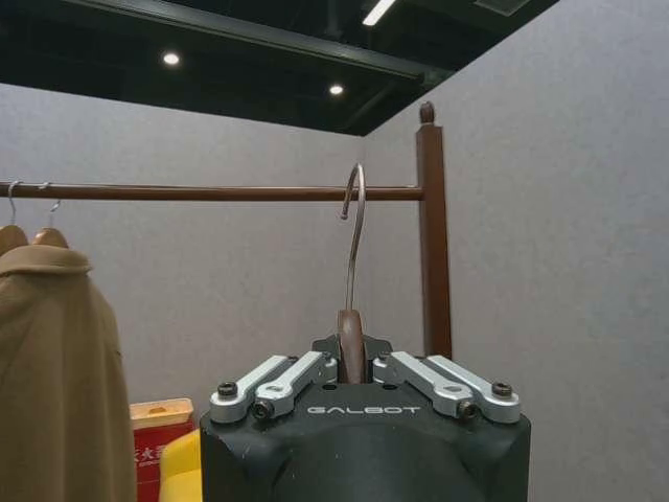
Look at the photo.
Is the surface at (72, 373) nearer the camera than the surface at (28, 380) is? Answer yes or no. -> No.
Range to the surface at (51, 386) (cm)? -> 52.1 centimeters.
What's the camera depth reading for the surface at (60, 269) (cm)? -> 56.4 centimeters.
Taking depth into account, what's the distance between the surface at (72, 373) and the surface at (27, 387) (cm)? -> 8.4 centimeters.
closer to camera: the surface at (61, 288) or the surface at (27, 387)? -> The surface at (27, 387).
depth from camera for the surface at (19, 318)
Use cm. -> 50.4 centimeters.
